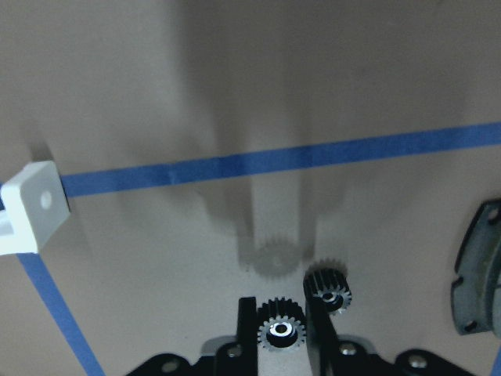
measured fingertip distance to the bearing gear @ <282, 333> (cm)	1.0
